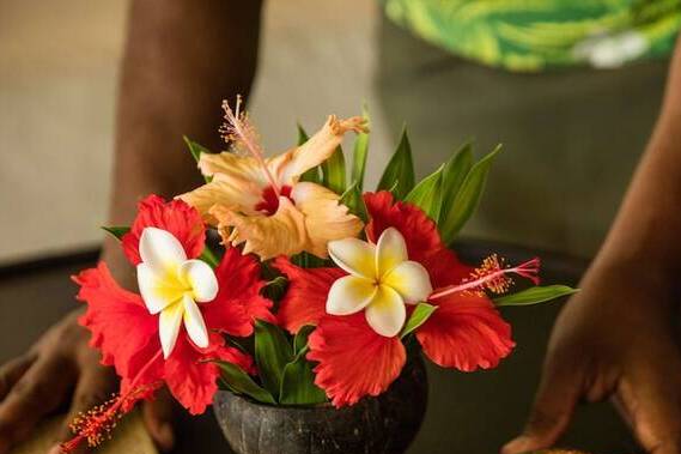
> What's the actual width across the red hibiscus flower near 356,326? (Unit: inches) A rough figure will do.
5
> I'm curious how long the flower arrangement is. (Unit: inches) A rough figure will do.
9
